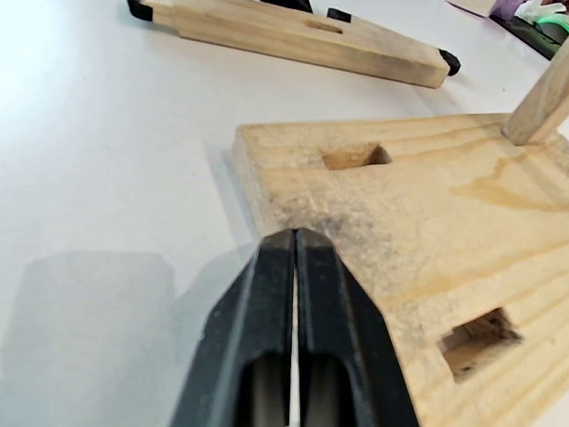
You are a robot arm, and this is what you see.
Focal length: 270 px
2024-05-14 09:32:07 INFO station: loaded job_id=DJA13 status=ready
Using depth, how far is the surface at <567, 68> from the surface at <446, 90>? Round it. ~12 centimeters
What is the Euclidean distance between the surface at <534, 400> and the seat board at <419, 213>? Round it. ~7 centimeters
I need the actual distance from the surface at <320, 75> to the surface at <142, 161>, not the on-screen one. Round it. ~16 centimeters
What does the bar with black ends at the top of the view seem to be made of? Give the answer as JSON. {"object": "bar with black ends", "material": "wood"}
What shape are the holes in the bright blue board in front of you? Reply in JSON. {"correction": "the board is not bright blue; it is light natural wood", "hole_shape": "rectangular"}
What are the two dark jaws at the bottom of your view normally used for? Gripping and holding objects
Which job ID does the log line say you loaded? The log line gives the job ID as DJA13.
